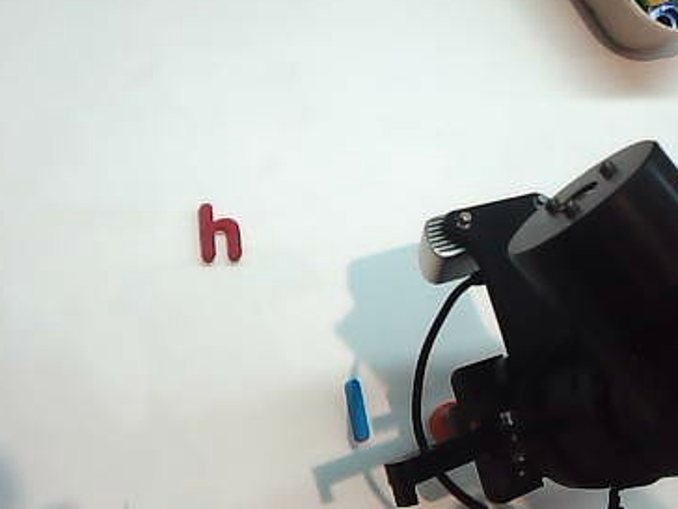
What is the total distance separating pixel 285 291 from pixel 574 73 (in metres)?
0.262

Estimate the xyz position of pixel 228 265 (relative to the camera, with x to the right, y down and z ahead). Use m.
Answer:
(-0.059, 0.006, 0.456)

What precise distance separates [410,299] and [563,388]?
0.494 feet

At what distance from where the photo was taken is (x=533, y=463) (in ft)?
1.193

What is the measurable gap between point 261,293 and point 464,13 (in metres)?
0.245

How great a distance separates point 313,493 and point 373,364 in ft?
0.241

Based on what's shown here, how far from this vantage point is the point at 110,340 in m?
0.428

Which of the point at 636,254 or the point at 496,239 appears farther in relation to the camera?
the point at 496,239

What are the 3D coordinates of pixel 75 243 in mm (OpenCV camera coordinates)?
(-132, -6, 439)

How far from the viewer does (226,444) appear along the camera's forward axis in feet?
1.393

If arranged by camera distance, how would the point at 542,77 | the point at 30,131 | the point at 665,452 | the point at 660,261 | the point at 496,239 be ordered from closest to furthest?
the point at 660,261 → the point at 665,452 → the point at 496,239 → the point at 30,131 → the point at 542,77

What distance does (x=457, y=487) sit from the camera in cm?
43.2

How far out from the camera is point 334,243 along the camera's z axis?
47.7 centimetres

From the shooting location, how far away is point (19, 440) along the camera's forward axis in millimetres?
402

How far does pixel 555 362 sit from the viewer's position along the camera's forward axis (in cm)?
34.9

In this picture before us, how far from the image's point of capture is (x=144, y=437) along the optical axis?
1.365 ft

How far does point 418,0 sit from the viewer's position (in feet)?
1.814

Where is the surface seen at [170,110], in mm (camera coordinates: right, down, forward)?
(-93, -80, 478)

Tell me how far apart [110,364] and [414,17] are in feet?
0.950

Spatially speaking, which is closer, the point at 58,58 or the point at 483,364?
the point at 483,364

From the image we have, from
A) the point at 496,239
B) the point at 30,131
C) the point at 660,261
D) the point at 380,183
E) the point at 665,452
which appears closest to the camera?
the point at 660,261

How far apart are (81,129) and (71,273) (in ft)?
0.264

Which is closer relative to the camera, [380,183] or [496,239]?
[496,239]
